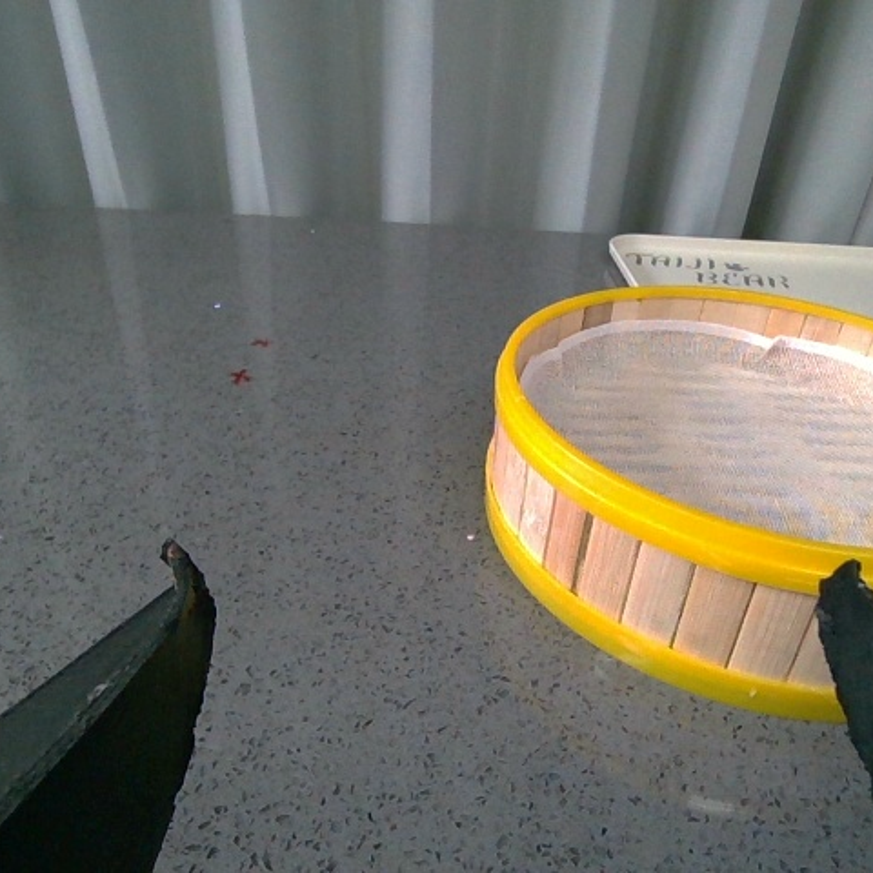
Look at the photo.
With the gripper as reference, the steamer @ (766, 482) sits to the right.
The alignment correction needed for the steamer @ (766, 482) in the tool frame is 4.9 inches right and 3.6 inches down.
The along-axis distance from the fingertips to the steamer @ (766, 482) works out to 6.8 inches.
